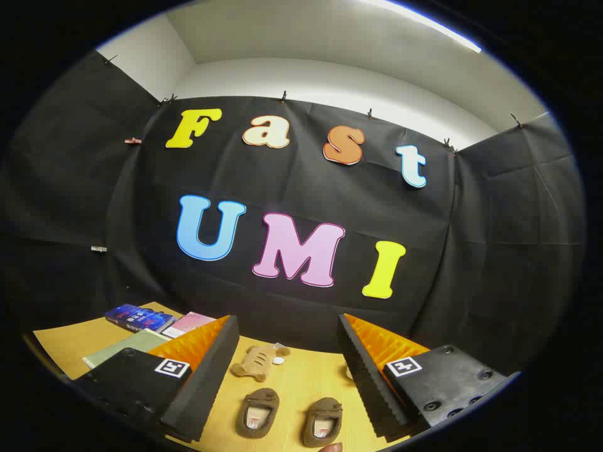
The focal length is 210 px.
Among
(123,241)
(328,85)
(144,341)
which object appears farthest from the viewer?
(328,85)

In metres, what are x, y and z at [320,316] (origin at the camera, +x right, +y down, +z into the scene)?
(0.087, 0.461, 0.838)

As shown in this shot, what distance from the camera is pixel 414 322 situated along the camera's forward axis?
2.818 ft

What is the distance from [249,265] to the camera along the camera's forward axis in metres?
0.860

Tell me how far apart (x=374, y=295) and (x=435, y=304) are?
37.3 cm

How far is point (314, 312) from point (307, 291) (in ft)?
0.386

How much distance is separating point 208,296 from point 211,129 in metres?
1.010

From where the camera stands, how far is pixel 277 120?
3.162ft

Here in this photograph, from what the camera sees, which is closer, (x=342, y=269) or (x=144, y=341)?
(x=144, y=341)

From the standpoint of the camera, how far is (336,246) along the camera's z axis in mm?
886

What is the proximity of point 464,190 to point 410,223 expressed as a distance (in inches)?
18.07

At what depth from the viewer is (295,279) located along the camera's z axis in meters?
0.858

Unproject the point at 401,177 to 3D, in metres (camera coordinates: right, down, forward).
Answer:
(0.515, -0.288, 0.953)

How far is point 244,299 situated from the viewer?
83.7 centimetres

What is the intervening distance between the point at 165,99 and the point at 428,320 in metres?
2.349

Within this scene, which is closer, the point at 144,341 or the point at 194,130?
the point at 144,341

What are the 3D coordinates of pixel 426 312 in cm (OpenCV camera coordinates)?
(66.2, 51.0, 84.3)

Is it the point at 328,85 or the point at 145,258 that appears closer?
the point at 145,258

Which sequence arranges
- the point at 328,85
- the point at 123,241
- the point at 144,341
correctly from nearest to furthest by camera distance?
the point at 144,341 < the point at 123,241 < the point at 328,85

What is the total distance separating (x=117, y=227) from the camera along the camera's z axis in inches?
32.18

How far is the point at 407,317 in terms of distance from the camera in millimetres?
858

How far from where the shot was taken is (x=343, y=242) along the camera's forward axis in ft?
2.918

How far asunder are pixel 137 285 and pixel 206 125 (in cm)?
111.3
